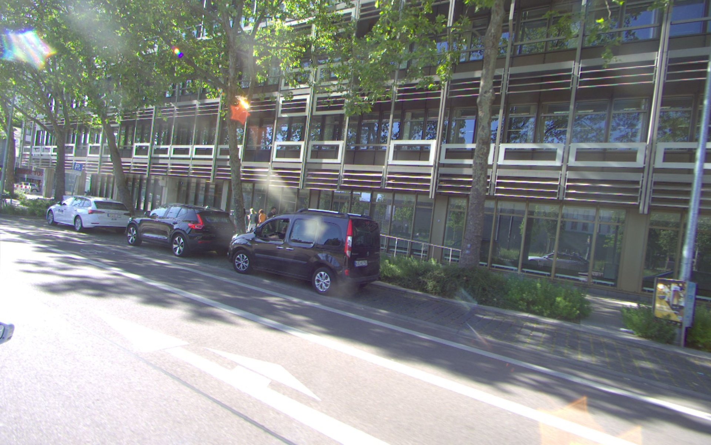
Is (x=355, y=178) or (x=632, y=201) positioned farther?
(x=355, y=178)

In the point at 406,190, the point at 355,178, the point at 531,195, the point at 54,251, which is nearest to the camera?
the point at 54,251

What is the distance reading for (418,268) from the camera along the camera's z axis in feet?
34.9

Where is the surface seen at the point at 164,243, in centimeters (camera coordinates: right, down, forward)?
(-622, 34, 1179)

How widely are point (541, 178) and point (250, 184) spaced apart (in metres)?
17.7

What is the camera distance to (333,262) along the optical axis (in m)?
8.07

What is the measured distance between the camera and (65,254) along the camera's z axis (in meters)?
9.23

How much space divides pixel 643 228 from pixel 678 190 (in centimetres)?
188

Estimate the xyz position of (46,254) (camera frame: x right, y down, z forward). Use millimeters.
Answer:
(-7506, 523, 8818)

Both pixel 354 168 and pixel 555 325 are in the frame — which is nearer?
pixel 555 325

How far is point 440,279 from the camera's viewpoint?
31.7 ft

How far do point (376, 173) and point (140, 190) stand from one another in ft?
91.7

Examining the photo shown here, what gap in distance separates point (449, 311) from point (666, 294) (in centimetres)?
436

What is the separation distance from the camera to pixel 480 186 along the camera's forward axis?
957cm

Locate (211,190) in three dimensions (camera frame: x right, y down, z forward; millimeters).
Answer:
(-12914, -3575, 32453)

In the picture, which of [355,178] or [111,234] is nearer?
[111,234]

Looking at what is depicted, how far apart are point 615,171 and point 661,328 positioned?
8521mm

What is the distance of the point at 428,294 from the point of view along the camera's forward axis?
30.8 feet

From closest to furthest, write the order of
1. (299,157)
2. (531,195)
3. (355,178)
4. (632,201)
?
(632,201) → (531,195) → (355,178) → (299,157)

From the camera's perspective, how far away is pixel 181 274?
8691 millimetres

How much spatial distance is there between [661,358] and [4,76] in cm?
2670

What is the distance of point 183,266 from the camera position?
990cm

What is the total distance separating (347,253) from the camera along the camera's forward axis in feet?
26.3
